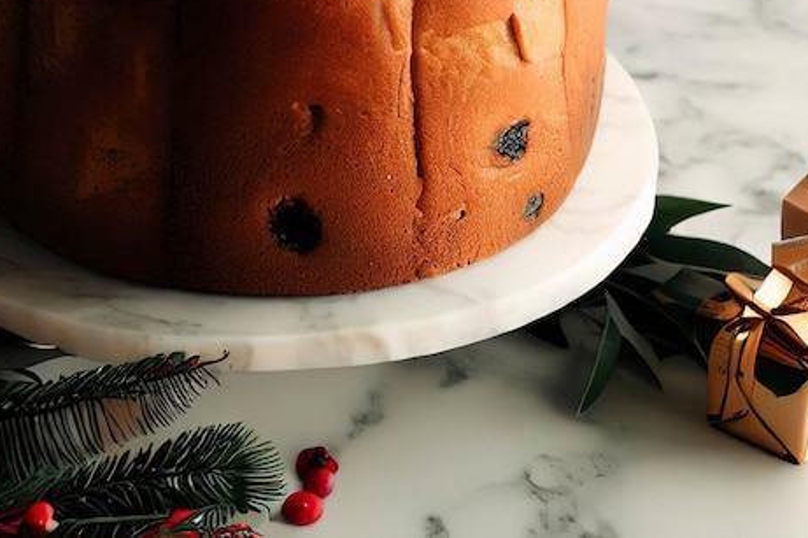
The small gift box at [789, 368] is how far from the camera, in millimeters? about 817 millimeters
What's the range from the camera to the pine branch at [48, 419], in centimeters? about 76.7 centimeters
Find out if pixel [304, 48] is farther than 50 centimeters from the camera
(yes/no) yes
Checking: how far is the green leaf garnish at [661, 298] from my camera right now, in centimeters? about 87.7 centimeters
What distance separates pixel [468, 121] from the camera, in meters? about 0.802 meters
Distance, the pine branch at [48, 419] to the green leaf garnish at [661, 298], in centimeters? about 21.0 centimeters
